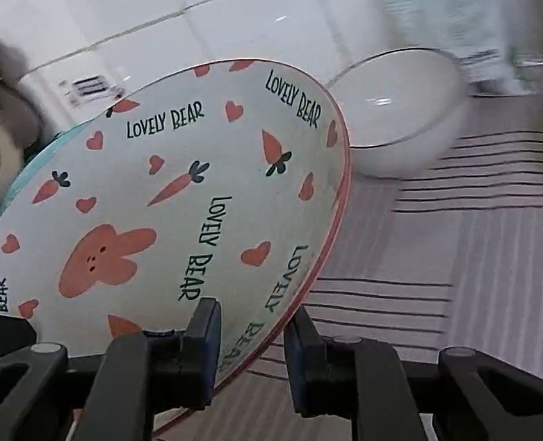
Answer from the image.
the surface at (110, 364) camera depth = 0.084 meters
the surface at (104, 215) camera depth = 0.232 meters
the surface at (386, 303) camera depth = 0.309 meters
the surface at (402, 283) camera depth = 0.315 meters
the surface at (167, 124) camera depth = 0.240 meters
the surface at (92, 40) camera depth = 0.585 meters
